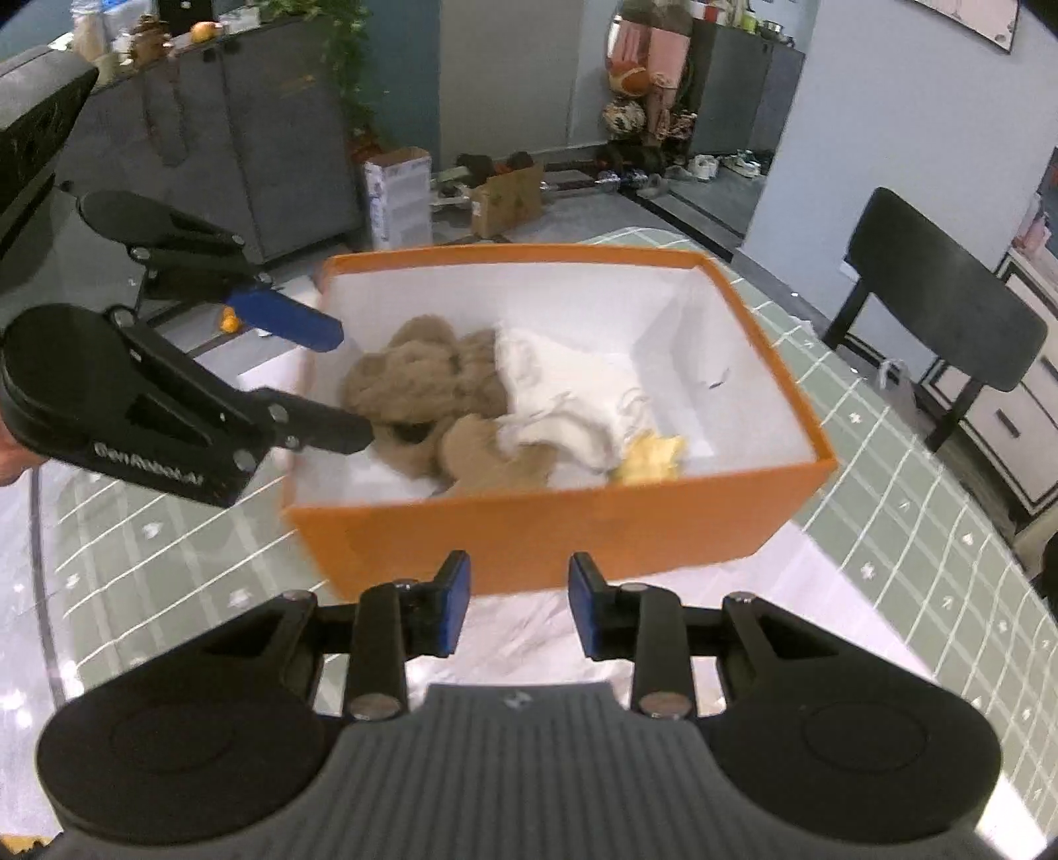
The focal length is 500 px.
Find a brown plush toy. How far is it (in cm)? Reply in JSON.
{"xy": [471, 455], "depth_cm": 31.8}
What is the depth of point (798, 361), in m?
0.461
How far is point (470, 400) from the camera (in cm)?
34.2
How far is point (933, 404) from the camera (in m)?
1.382
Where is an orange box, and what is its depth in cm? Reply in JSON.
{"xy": [670, 311], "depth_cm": 39.4}
